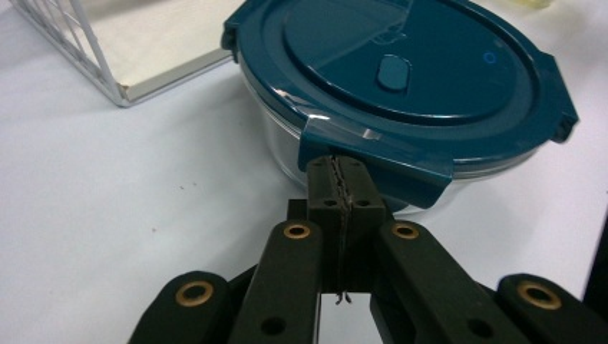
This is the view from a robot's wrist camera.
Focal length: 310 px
Operator: Which is nearer to the camera, would you say: point (488, 248) or point (362, 330)?
(a) point (362, 330)
(b) point (488, 248)
Robot: (a)
Operator: From this vantage point, how far off is point (366, 331)?
(a) 5.1 inches
(b) 3.3 inches
Robot: (a)
Operator: Depth difference? point (580, 227) vs. point (85, 301).
(a) 2.0 inches
(b) 0.6 inches
(c) 1.1 inches
(d) 0.3 inches
Robot: (a)
Operator: Looking from the camera, how much further away is point (175, 63) than point (119, 224)?
(a) 3.1 inches
(b) 1.4 inches
(c) 2.1 inches
Robot: (c)
Operator: What distance separates point (85, 301) from point (119, 224)?
(a) 1.4 inches
(b) 2.7 inches
Robot: (a)
